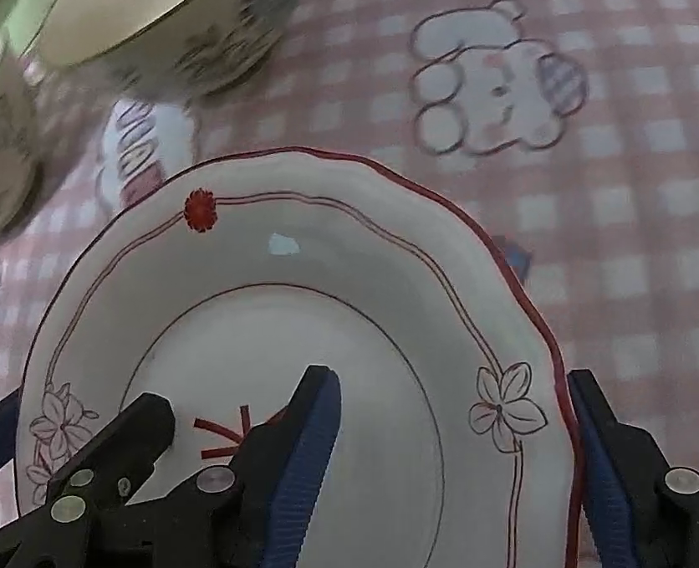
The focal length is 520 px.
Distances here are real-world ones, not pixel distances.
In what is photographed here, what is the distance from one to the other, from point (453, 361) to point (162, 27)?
130 mm

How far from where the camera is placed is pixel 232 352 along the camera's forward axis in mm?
151

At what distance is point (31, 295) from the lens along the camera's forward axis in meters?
0.22

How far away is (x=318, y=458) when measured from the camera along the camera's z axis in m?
0.10

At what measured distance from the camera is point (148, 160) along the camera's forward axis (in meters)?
0.22

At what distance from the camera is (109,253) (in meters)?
0.15

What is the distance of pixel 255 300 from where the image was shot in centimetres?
15.1

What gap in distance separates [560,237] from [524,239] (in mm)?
11

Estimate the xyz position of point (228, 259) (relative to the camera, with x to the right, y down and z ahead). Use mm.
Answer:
(-36, -7, 150)

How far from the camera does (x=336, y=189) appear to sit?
0.13m

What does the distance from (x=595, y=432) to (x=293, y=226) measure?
92mm

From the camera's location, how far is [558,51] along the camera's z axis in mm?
166

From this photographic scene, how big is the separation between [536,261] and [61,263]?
0.20 metres

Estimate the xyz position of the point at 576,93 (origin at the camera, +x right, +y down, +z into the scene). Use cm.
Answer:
(7.7, -6.6, 15.7)

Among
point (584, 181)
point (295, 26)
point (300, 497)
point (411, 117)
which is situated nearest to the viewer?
point (300, 497)

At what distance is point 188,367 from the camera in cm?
15.6

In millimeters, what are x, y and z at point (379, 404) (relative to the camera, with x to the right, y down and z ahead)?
(7, 31, 132)

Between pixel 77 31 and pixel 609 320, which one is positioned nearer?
pixel 609 320

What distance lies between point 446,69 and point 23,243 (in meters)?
0.23

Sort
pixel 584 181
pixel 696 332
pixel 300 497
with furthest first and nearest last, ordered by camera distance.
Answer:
pixel 584 181 > pixel 696 332 > pixel 300 497

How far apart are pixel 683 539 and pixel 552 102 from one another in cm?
14.5

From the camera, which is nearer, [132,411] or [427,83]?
[132,411]
